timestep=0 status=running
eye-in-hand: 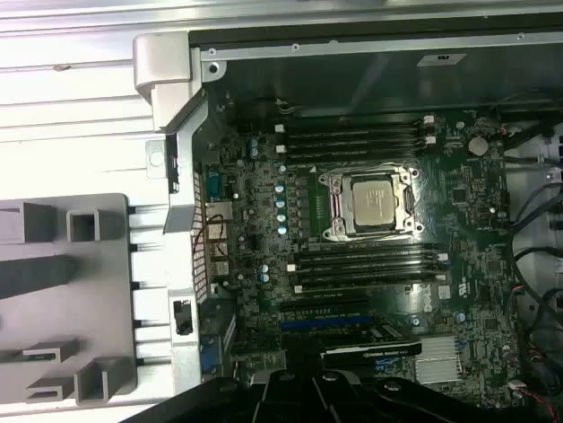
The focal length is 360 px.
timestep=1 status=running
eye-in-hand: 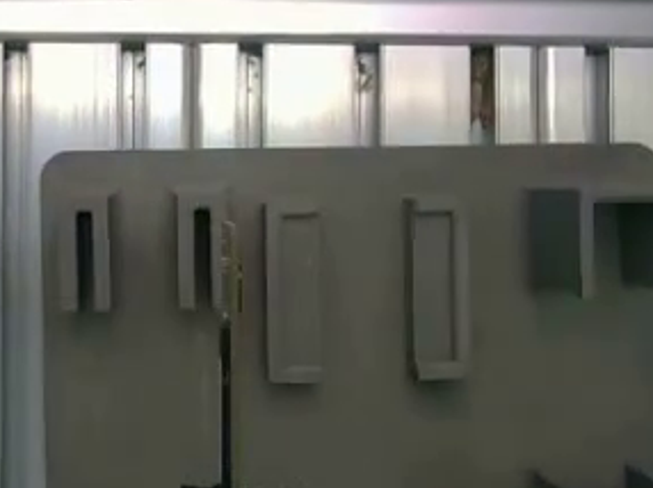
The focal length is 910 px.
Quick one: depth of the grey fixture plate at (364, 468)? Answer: 31.0 cm
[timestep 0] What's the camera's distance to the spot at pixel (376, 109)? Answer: 35.6 cm
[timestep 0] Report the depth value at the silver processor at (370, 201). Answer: 35.4 cm
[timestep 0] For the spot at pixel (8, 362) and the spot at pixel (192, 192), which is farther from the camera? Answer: the spot at pixel (8, 362)
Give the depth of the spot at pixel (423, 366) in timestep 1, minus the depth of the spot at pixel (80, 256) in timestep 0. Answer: -6.1 cm
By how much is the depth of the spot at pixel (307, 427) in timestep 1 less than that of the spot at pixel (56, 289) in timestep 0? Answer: 5.3 cm
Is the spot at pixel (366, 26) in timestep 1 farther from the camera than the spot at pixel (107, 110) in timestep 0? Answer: no
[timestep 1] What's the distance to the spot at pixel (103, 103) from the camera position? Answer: 29.6 cm
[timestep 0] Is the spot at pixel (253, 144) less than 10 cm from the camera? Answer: no
